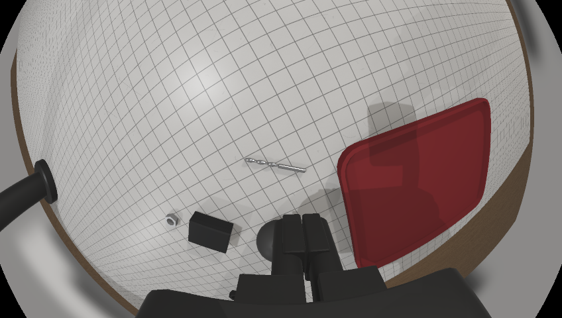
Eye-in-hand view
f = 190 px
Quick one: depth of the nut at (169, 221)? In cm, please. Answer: About 16.7 cm
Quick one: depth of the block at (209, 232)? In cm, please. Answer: About 15.2 cm
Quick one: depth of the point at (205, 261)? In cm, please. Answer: About 18.9 cm
